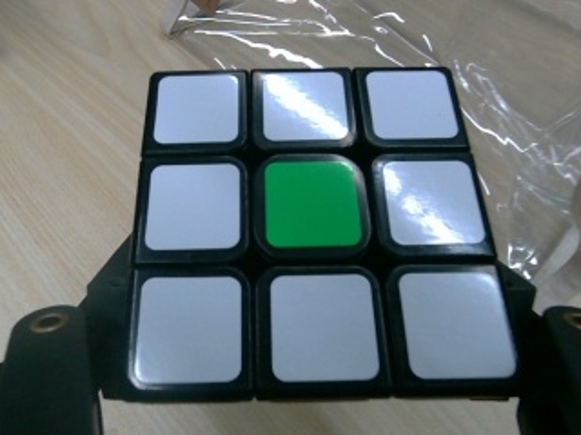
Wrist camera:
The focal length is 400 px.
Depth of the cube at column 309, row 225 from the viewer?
0.073 metres.
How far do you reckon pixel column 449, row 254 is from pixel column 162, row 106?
0.063 metres.
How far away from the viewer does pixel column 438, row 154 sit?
0.081 metres.
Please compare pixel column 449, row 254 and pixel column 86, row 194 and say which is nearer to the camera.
Pixel column 449, row 254.
